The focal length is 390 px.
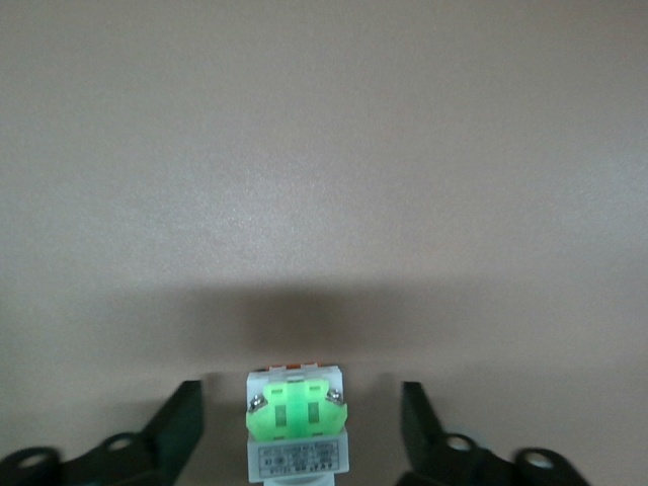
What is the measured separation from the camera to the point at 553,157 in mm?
191

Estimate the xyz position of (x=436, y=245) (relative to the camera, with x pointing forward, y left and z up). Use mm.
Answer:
(182, -51, 1)

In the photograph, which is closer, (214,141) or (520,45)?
(214,141)

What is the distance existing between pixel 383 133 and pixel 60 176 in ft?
0.462

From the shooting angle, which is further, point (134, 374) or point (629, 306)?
point (629, 306)

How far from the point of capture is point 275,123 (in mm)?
175

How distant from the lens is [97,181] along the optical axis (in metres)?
0.165

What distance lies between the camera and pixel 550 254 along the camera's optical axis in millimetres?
188

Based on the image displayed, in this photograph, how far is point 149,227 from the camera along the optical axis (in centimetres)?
16.6

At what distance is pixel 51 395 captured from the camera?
0.159 m

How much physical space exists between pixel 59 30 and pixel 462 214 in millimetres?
194

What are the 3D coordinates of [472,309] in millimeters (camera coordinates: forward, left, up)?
(182, -68, -29)

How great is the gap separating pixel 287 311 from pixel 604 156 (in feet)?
0.572

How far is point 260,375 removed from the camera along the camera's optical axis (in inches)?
6.38

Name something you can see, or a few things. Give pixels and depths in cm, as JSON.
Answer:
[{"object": "whitish-grey green-faced button", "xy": [298, 426], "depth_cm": 14.8}]

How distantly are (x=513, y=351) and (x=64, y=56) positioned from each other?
239 millimetres

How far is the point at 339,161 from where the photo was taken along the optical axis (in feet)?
0.583
